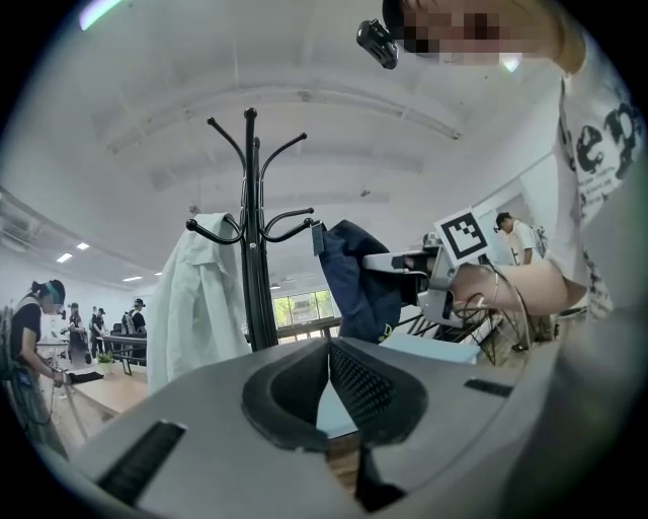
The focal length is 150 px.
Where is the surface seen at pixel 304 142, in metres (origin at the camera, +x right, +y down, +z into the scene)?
(-0.357, -1.986, 2.222)

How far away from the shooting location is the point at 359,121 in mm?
1933

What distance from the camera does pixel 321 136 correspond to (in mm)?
2163

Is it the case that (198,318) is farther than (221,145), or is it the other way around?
(221,145)

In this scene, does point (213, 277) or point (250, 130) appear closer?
point (250, 130)

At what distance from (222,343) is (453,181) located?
167.91 inches

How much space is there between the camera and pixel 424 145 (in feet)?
7.911

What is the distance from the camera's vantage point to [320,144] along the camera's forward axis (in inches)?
91.10

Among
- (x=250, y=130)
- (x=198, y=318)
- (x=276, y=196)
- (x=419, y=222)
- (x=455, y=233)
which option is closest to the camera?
(x=455, y=233)

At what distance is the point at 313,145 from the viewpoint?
91.00 inches

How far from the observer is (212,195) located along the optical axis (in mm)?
2717

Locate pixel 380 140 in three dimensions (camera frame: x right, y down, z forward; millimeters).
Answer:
(1017, -2198, 2323)

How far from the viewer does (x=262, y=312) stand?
0.269 meters

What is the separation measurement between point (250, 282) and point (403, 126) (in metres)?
3.324

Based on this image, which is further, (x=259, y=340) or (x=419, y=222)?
(x=419, y=222)

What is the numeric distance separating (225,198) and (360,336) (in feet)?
12.641

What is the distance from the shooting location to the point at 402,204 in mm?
3883

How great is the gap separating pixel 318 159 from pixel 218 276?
3046mm

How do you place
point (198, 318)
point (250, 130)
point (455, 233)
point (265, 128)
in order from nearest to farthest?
point (455, 233)
point (250, 130)
point (198, 318)
point (265, 128)

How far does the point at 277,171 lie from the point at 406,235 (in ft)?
12.515

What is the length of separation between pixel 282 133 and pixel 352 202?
241.2cm

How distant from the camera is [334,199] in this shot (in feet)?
12.449

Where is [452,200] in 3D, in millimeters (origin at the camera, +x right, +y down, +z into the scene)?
(2903, -1346, 2779)
